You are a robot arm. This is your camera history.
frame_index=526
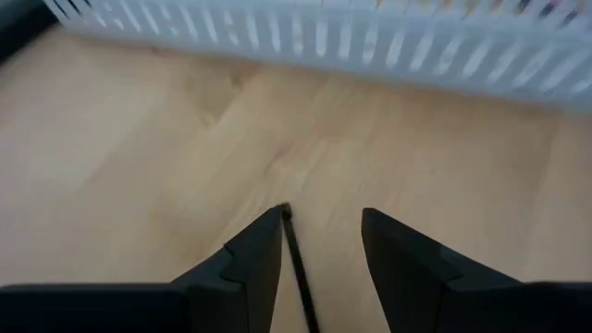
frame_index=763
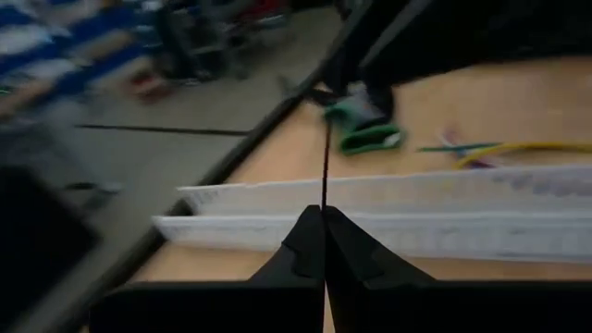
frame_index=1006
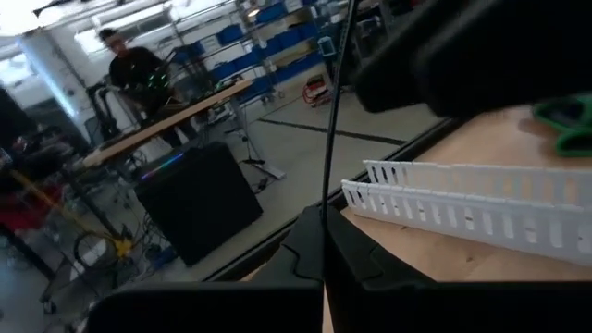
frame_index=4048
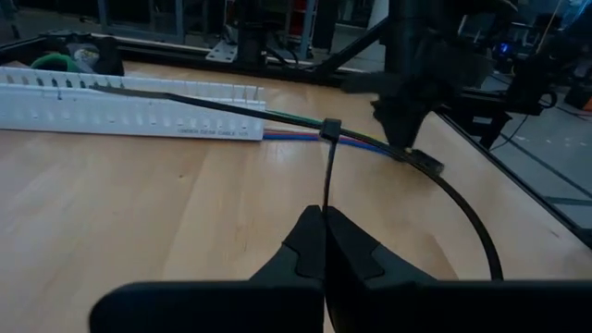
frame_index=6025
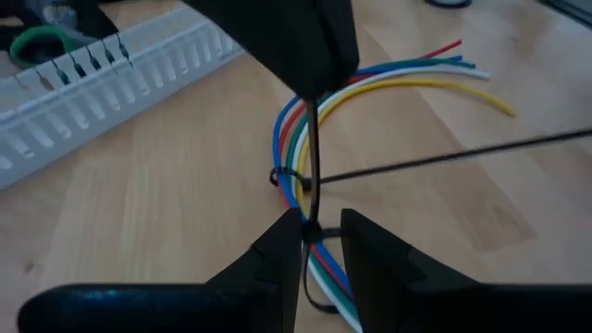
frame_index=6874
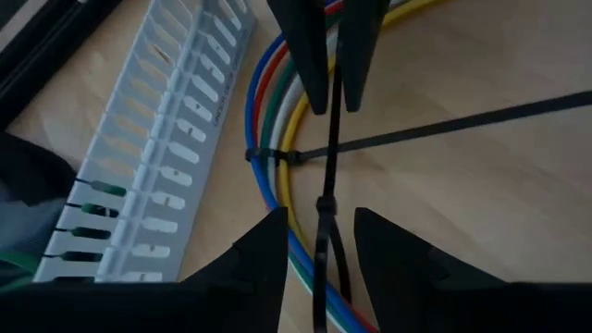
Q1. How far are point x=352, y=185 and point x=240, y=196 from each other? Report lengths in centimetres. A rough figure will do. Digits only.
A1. 7

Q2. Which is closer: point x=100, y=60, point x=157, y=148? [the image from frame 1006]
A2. point x=157, y=148

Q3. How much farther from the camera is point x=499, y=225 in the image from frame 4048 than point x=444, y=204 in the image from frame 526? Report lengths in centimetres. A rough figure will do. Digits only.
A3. 14

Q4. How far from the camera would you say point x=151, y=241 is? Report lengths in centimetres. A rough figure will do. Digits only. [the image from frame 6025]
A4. 19

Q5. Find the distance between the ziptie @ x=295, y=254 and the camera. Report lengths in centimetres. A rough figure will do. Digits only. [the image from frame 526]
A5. 14

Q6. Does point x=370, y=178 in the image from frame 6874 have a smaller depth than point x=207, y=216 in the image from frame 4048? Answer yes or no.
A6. yes

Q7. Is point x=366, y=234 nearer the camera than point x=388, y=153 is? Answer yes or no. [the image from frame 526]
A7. yes

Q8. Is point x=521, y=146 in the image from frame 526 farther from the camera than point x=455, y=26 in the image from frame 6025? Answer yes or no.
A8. no

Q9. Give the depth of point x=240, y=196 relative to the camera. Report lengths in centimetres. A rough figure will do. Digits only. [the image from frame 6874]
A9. 18

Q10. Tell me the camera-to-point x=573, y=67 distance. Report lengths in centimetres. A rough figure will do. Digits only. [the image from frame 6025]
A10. 30

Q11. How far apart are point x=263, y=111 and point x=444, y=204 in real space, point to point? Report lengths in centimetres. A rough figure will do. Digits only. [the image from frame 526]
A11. 11

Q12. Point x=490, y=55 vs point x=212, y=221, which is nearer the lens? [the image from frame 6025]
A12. point x=212, y=221

